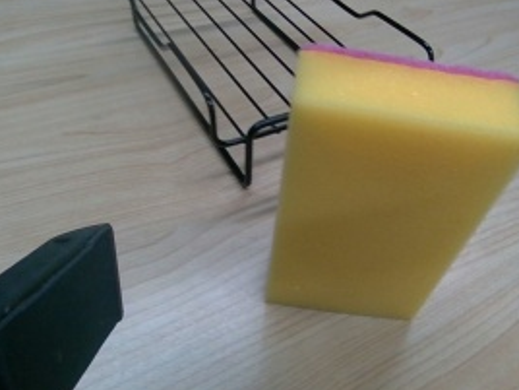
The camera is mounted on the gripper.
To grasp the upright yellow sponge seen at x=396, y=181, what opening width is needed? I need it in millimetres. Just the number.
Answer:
66
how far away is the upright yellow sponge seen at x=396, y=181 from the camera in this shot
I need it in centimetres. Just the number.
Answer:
12.9
